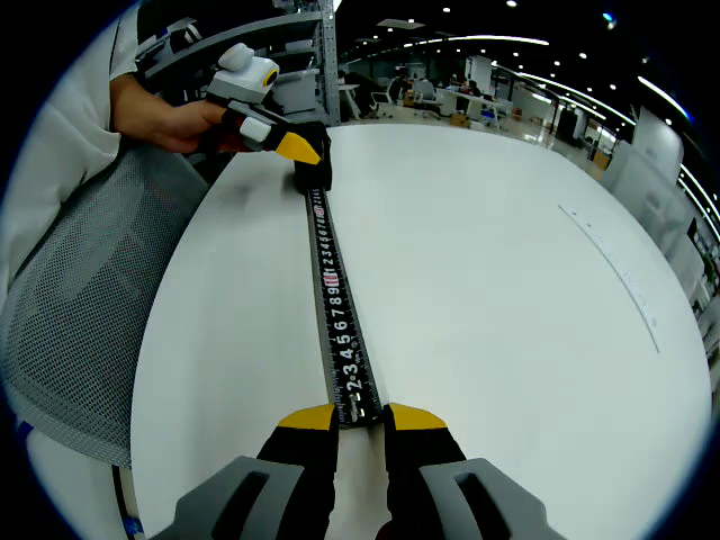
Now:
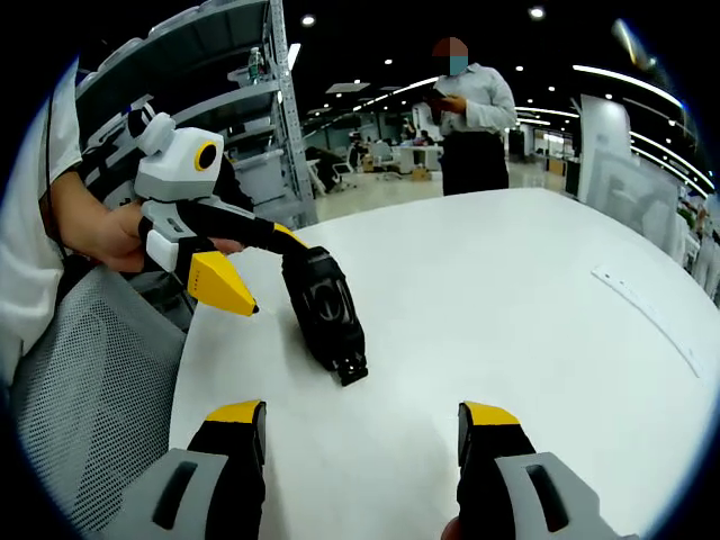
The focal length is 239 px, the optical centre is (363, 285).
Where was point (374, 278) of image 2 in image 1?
[362, 160]
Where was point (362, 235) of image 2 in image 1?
[367, 138]
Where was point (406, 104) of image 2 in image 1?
[461, 52]
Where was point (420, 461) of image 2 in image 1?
[342, 247]
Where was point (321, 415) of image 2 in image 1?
[290, 218]
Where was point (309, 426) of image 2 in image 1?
[280, 223]
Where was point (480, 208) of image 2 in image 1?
[482, 143]
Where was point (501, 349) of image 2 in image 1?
[434, 208]
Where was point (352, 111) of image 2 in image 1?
[402, 47]
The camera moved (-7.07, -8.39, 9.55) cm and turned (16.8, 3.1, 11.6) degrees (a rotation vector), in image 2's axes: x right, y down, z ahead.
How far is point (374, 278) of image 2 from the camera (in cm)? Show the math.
Match in image 1: (362, 160)
Lens distortion: too large to triangulate
Estimated depth ≈ 32.6 cm
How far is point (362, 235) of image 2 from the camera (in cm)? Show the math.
Match in image 1: (367, 138)
Lens distortion: too large to triangulate
Estimated depth ≈ 45.9 cm
